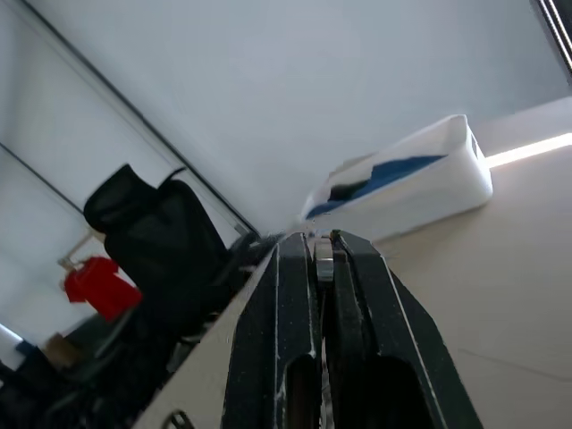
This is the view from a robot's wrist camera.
1. distance camera the spot at pixel 418,217
Don't use digits.
Forty-seven centimetres.
2. What depth does the camera see the spot at pixel 518,168 at? Don't use digits.
Forty-five centimetres.
3. Depth-wise, the spot at pixel 531,140 or the spot at pixel 464,162: which comes first?
The spot at pixel 464,162.
4. What distance separates the spot at pixel 418,217 from the spot at pixel 531,140? Don't use digits.
Eighteen centimetres.
5. Give the 3D distance separating the spot at pixel 399,218 and the spot at pixel 157,399. Don't use digits.
Fifty-one centimetres.
6. By how much does the camera's distance to the spot at pixel 157,399 exceed its distance to the spot at pixel 399,218? Don't use digits.
Thirteen centimetres.
